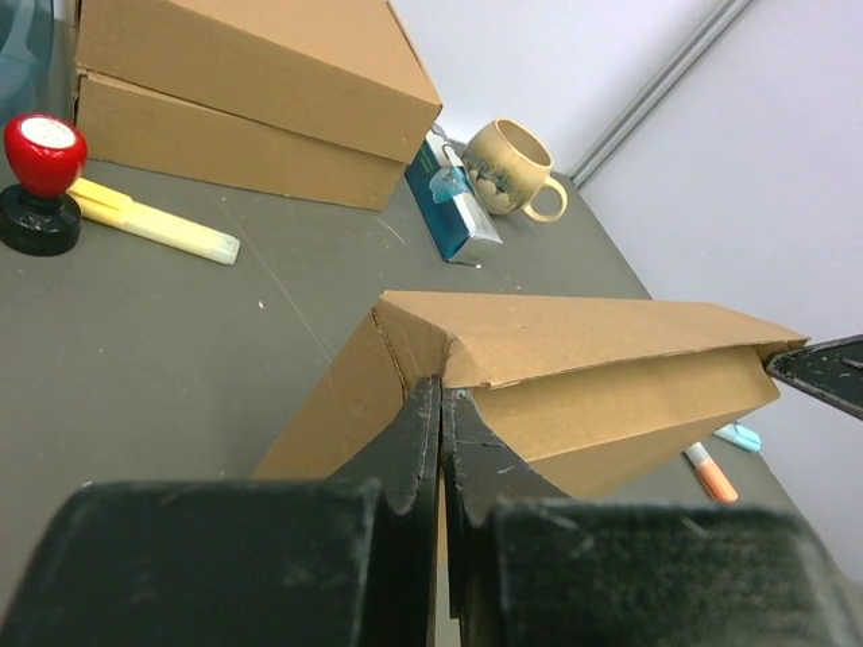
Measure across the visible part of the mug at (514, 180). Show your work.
True size ≈ 12.1 cm
Edges: (490, 123), (531, 217)
Size in the image = √((531 - 490)² + (217 - 123)²) = 103 px
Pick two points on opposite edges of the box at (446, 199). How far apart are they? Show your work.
True size ≈ 5.8 cm
Edges: (421, 212), (471, 188)
Size in the image = √((471 - 421)² + (212 - 188)²) = 55 px
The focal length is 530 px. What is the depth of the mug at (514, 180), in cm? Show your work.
Depth = focal length × true size / size in the image = 530 × 12.1 / 103 = 62.3 cm
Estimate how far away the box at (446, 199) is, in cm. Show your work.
Depth = focal length × true size / size in the image = 530 × 5.8 / 55 = 55.9 cm
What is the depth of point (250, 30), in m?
0.35
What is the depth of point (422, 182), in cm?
57.7
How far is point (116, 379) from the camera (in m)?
0.29
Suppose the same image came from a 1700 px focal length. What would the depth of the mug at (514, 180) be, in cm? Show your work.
Depth = focal length × true size / size in the image = 1700 × 12.1 / 103 = 199.7 cm
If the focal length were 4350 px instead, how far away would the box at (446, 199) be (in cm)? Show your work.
Depth = focal length × true size / size in the image = 4350 × 5.8 / 55 = 458.7 cm
